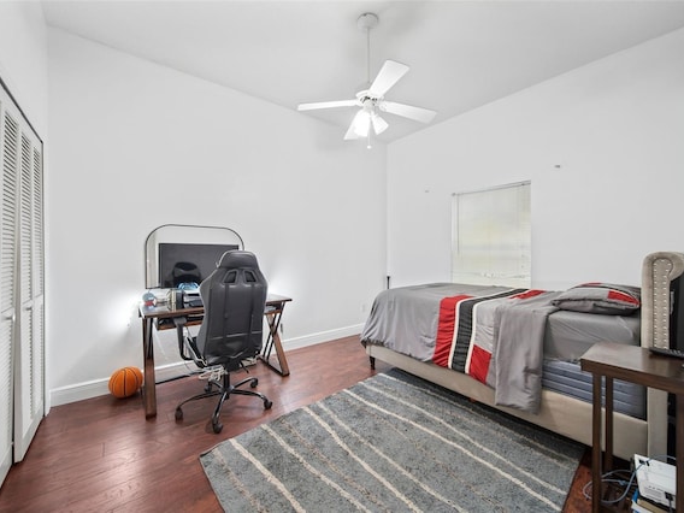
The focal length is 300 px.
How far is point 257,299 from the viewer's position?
91.8 inches

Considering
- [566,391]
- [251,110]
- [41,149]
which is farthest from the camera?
[251,110]

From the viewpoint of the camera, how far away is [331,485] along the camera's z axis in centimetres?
158

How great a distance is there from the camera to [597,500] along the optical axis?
1.35 meters

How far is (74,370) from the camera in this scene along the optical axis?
2487 millimetres

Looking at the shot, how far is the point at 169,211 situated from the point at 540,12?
3.58 meters

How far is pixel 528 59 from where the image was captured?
292 centimetres

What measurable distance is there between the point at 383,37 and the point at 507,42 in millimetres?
1110

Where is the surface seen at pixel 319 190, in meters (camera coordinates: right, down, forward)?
(-0.31, -0.91, 4.16)

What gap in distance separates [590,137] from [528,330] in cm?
233

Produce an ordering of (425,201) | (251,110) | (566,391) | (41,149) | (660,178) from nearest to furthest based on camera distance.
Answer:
1. (566,391)
2. (41,149)
3. (660,178)
4. (251,110)
5. (425,201)

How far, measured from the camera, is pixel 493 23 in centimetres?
244

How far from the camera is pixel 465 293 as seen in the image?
117 inches

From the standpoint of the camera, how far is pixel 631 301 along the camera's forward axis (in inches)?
71.4

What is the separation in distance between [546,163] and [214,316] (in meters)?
3.65

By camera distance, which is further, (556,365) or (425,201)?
(425,201)

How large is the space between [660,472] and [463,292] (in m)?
1.82

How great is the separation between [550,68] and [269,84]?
114 inches

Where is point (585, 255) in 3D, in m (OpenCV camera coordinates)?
(2.44, 0.00, 3.05)

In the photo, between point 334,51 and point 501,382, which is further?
point 334,51

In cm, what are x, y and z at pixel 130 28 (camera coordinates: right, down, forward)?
(-173, -187, 244)

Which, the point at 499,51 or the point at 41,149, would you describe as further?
the point at 499,51

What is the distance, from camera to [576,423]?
1.76 metres
